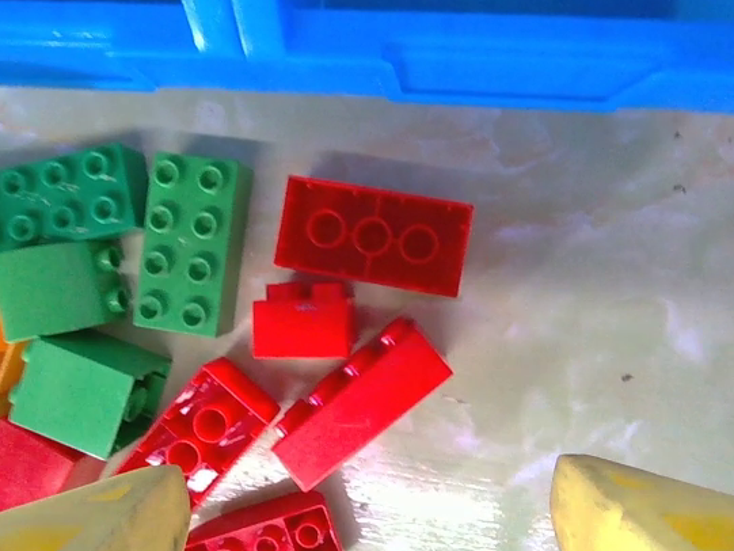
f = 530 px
If the blue tray at [547, 30] were slid straight up to the top edge of the photo, would it still be in the left half? no
Someone faces the lens and wants the long green brick at [197, 196]. Starting from the glossy red brick at [342, 230], which way should they reach, their left or right? right
If I flick the long green brick at [197, 196] sideways toward whichever left-or-right border of the image is farthest, does it go right or left? right
